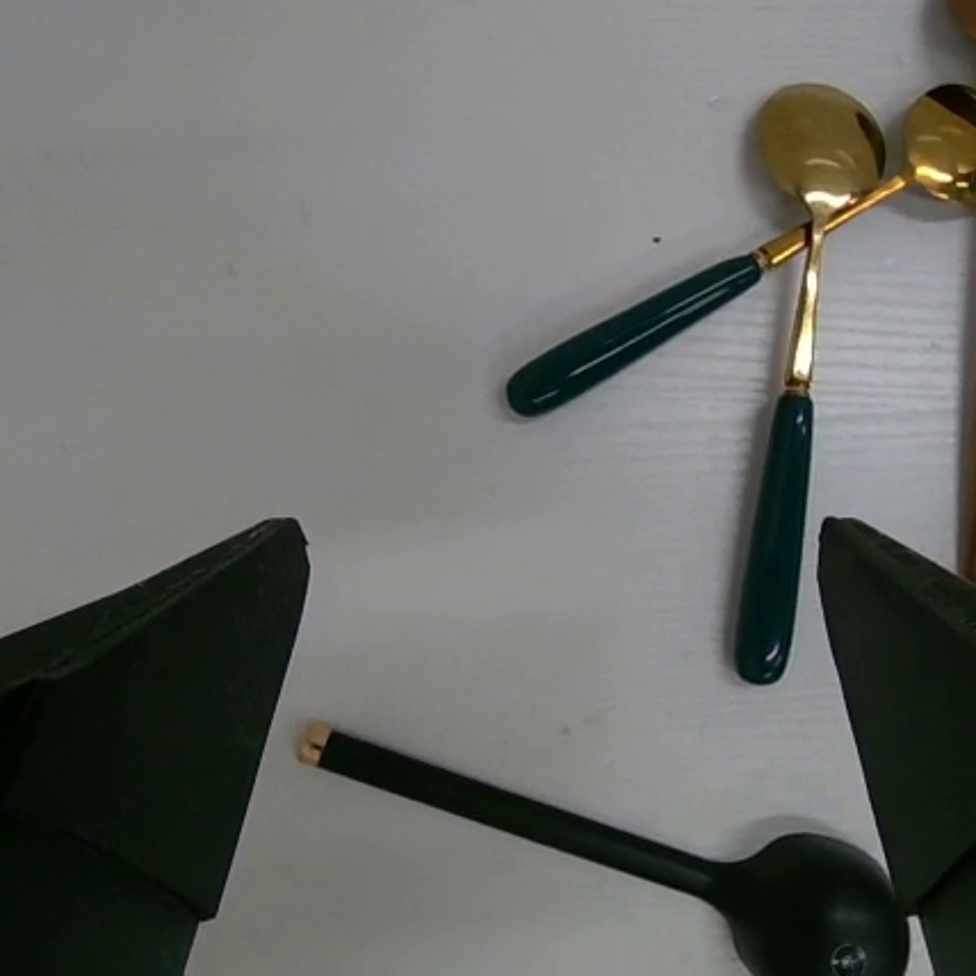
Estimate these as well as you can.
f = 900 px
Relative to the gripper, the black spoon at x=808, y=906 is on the right.
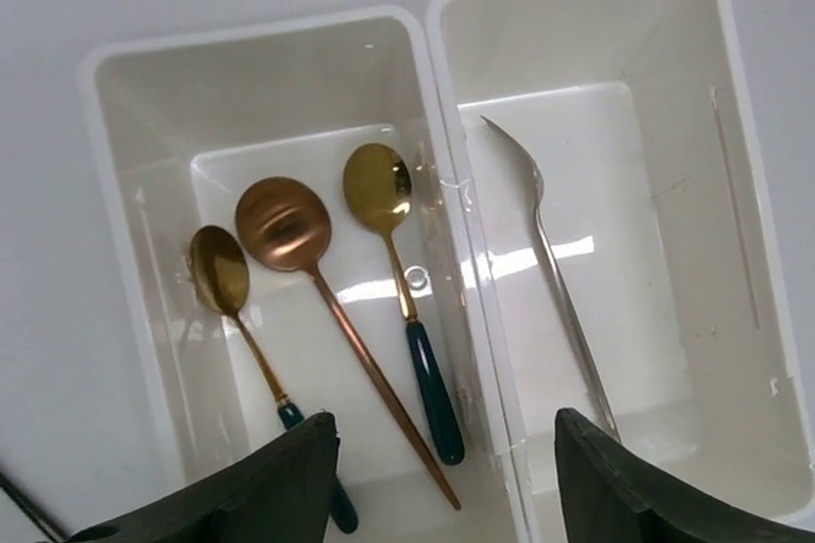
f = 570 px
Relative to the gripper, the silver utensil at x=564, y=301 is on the right.
